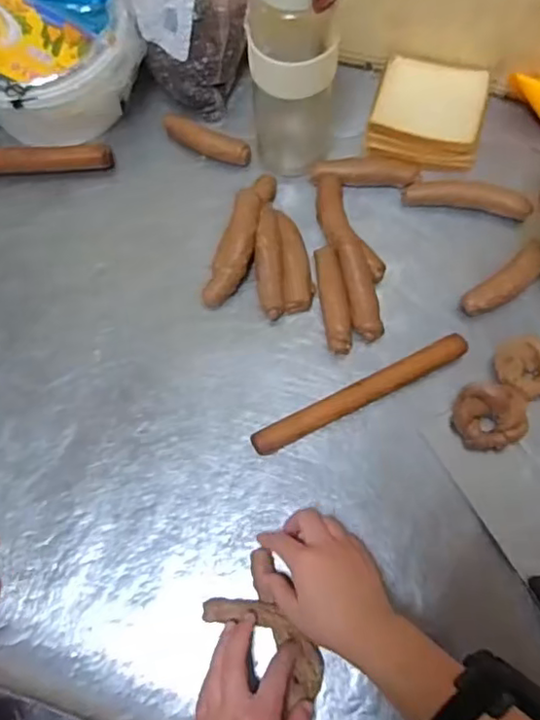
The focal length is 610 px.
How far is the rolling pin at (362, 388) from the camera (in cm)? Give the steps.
Endpoints: (254, 448), (466, 341)
Real span ≈ 24.5 cm
Apparent span = √((466 − 254)² + (448 − 341)²) = 237 px
Depth = focal length × real span / apparent span = 610 × 24.5 / 237 = 63.1 cm
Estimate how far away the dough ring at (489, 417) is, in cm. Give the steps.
Endpoints: (450, 418), (528, 418)
Real span ≈ 7.8 cm
Apparent span = 528 − 450 = 78 px
Depth = focal length × real span / apparent span = 610 × 7.8 / 78 = 61.0 cm
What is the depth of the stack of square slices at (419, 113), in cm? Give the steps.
Endpoints: (372, 106), (481, 127)
Real span ≈ 13.3 cm
Apparent span = √((481 − 372)² + (127 − 106)²) = 111 px
Depth = focal length × real span / apparent span = 610 × 13.3 / 111 = 73.1 cm
